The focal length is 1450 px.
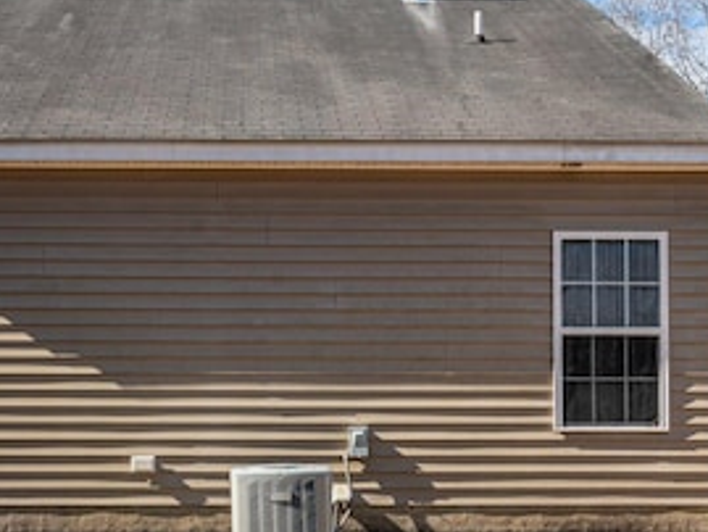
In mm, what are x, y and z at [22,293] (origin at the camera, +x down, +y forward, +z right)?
(195, 10087, -2327)

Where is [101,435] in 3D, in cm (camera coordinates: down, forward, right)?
(118, 1007, -176)

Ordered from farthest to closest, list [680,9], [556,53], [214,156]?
[680,9], [556,53], [214,156]

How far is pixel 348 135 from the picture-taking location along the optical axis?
10.1m

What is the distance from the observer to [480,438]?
1024cm

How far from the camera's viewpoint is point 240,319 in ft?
33.5

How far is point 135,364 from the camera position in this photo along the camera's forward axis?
10.1 m

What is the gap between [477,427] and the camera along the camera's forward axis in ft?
33.6

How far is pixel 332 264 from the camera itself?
10.3m

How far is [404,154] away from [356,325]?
4.10ft

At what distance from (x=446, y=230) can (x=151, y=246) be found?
2.09 meters

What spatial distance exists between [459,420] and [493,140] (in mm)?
1961

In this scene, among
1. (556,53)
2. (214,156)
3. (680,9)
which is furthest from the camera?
(680,9)

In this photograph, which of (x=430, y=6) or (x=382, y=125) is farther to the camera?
(x=430, y=6)

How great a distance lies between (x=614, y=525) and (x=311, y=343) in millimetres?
2463

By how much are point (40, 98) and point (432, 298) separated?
3232 millimetres

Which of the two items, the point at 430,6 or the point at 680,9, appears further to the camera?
the point at 680,9

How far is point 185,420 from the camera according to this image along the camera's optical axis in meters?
10.1

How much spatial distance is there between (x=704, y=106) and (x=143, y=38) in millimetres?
4667

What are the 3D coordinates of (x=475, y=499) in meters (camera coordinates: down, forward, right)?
(1.62, 10.22, 0.84)

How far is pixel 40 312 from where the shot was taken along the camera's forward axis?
10098 mm

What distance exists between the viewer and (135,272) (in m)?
10.2

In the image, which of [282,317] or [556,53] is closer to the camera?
[282,317]
